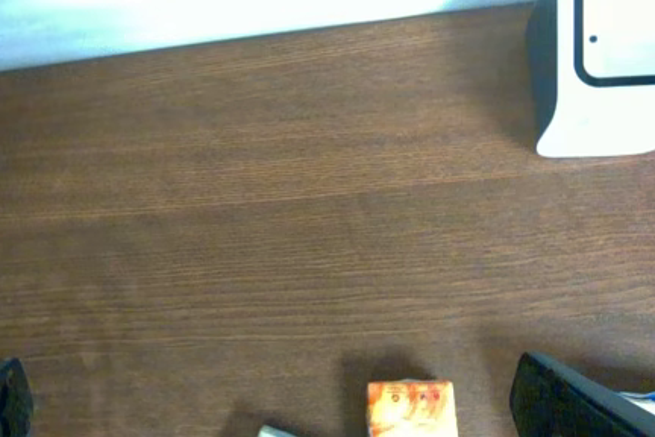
fingertips → the orange box at <413, 424>: 9.7 inches
